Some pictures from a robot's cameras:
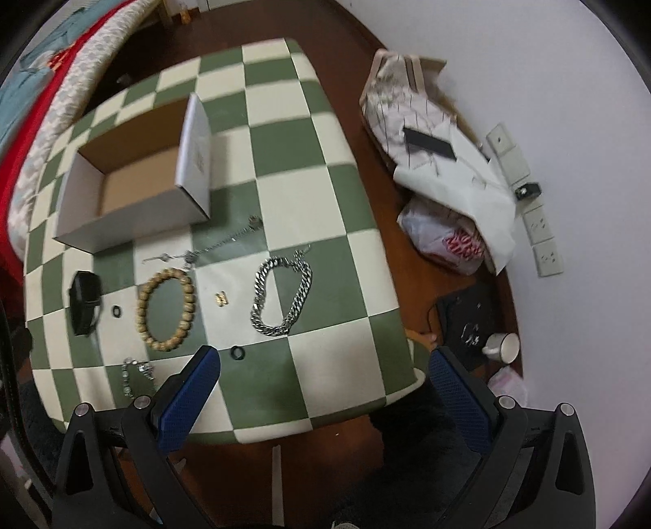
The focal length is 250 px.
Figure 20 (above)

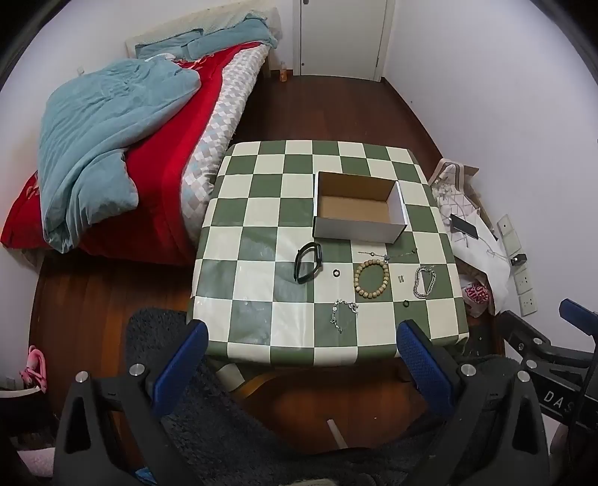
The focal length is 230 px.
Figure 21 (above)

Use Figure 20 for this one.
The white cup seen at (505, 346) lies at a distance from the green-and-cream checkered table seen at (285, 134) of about 75.8 centimetres.
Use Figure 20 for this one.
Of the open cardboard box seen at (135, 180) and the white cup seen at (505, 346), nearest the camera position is the open cardboard box.
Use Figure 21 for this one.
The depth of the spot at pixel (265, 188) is 53.4 centimetres.
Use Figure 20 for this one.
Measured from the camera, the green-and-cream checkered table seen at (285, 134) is 25.5 centimetres away.
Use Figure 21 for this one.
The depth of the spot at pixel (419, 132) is 140.8 centimetres.
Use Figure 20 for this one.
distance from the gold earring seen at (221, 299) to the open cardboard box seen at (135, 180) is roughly 20.0 centimetres
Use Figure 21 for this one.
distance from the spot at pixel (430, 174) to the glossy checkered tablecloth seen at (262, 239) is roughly 127.2 centimetres
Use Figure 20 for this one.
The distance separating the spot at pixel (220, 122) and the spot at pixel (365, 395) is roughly 35.2 centimetres.
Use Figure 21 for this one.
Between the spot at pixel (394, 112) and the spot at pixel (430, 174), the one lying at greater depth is the spot at pixel (394, 112).
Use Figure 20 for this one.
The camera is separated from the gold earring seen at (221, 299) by 22.1 centimetres.
